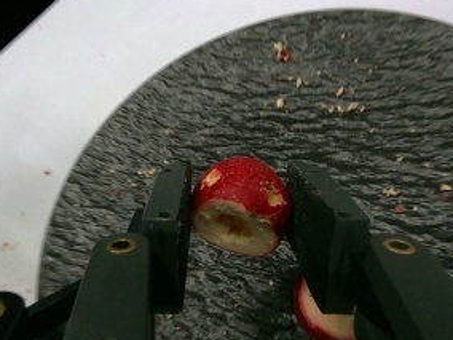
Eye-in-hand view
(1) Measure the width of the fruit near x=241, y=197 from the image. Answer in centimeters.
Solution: 2.7
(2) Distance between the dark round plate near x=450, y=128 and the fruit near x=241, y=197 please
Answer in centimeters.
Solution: 8.7
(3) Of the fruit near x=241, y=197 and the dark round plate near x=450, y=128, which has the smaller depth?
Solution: fruit
